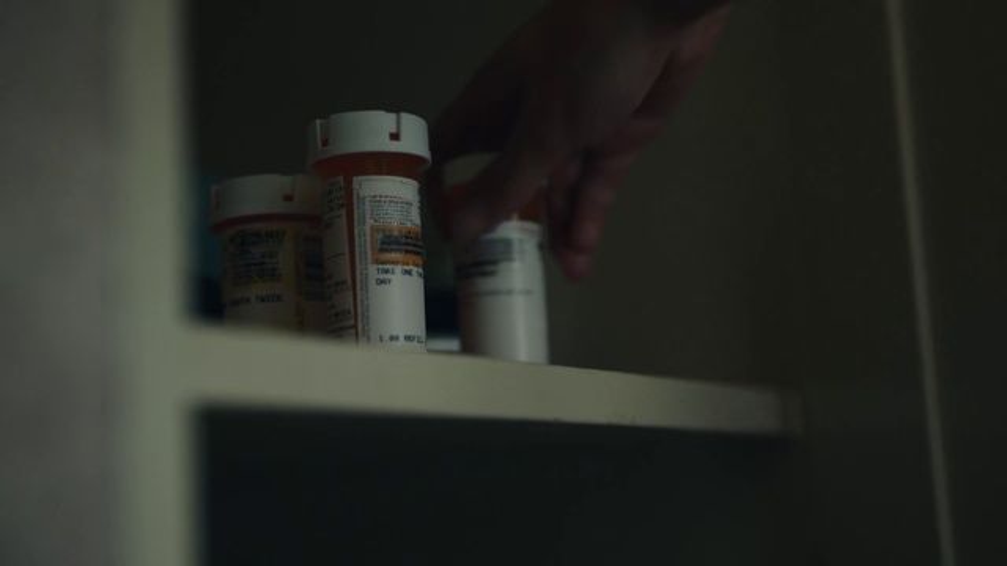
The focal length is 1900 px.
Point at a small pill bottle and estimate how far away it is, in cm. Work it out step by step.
Position in the image: (372, 224)
Endpoints: (365, 110), (384, 346)
Apparent size = sqrt((384 - 365)^2 + (346 - 110)^2) = 237 px
True size ≈ 7.6 cm
Distance = focal length * true size / apparent size = 1900 * 7.6 / 237 = 60.9 cm
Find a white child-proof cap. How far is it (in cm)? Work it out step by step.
Position in the image: (367, 134)
Endpoints: (309, 137), (425, 132)
Apparent size = sqrt((425 - 309)^2 + (137 - 132)^2) = 116 px
True size ≈ 3.7 cm
Distance = focal length * true size / apparent size = 1900 * 3.7 / 116 = 60.6 cm
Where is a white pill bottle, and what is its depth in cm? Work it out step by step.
Position in the image: (501, 280)
Endpoints: (479, 154), (516, 360)
Apparent size = sqrt((516 - 479)^2 + (360 - 154)^2) = 209 px
True size ≈ 7.7 cm
Distance = focal length * true size / apparent size = 1900 * 7.7 / 209 = 70.0 cm
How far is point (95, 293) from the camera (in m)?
0.430
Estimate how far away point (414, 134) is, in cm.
61.2
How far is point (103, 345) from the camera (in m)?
0.430
